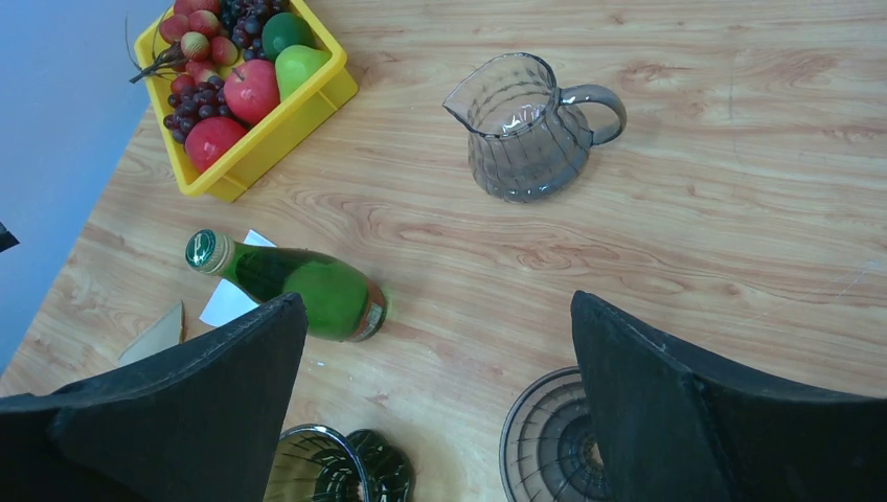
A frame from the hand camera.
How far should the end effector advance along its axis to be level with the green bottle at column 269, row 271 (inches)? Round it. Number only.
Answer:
4
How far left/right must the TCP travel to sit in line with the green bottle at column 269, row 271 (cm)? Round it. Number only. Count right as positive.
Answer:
-11
